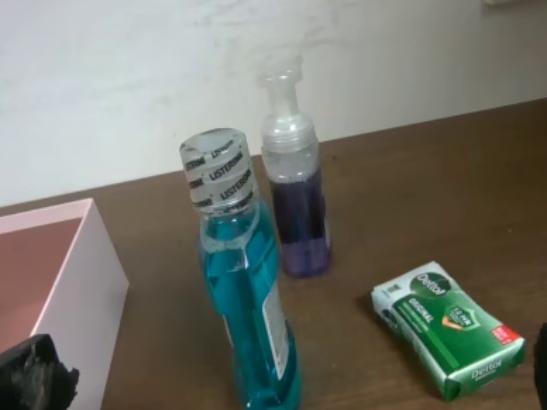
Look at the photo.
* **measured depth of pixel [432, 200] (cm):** 46
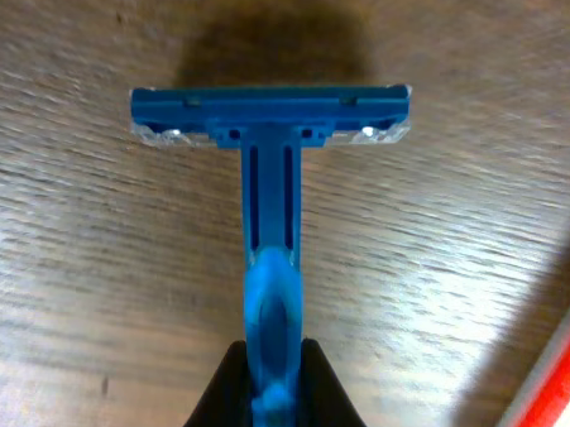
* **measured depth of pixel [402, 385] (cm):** 11
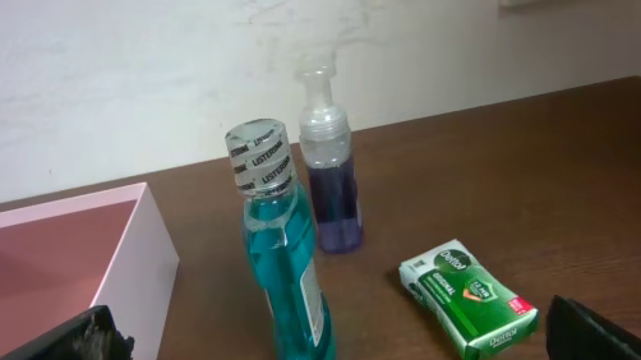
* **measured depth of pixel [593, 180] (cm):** 43
